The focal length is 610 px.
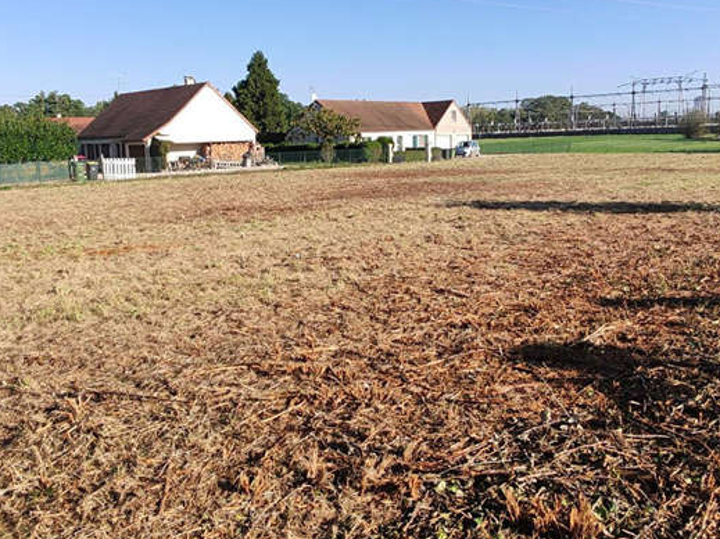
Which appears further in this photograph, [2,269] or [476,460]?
[2,269]

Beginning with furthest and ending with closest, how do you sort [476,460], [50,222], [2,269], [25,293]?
[50,222]
[2,269]
[25,293]
[476,460]

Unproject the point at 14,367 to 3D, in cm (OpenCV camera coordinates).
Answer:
(-309, 86, 547)

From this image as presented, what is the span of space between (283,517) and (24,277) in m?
7.83

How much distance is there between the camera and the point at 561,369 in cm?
478

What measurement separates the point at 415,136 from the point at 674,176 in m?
48.4

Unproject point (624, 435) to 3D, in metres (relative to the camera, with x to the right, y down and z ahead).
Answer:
(1.58, 0.98, 3.70)

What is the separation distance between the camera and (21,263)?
10.4 m

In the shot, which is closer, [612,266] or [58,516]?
[58,516]

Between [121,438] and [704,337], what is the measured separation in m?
4.71

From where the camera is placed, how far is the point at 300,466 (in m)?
3.59

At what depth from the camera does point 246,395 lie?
4607 millimetres

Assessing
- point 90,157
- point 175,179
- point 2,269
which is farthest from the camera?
point 90,157

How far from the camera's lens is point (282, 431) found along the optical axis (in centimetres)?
401

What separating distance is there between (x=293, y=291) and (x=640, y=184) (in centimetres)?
1808

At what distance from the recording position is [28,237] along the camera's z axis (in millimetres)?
13684

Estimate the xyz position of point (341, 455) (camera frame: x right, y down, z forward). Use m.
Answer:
(-0.11, 1.09, 3.69)

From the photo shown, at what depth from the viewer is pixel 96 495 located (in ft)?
11.1

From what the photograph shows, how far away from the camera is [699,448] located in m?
3.49

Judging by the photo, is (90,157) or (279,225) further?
(90,157)

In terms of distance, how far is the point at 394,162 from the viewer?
55762 millimetres

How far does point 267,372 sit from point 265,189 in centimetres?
2303

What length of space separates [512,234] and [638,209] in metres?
4.87
